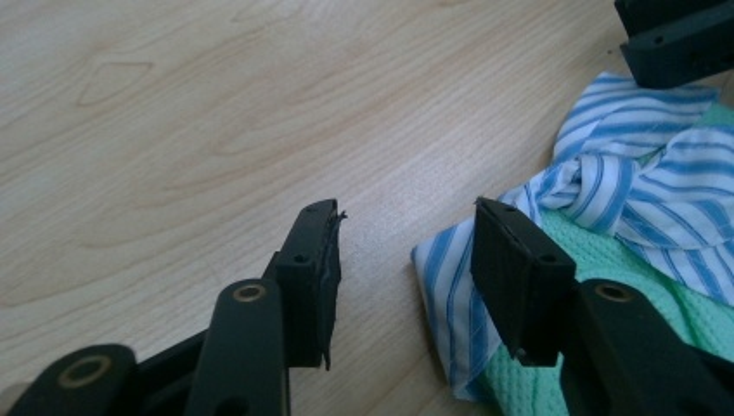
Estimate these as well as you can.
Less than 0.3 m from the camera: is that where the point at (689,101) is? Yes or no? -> Yes.
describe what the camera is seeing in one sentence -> Black gripper jaws are open above a light wood-grain surface, with a mint-green textured cloth trimmed in blue and white striped fabric on the right and another black part at the top right.
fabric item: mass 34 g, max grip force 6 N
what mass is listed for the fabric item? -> 34 g
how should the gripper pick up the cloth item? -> Pinch a fabric edge or fold gently, then lift slowly.
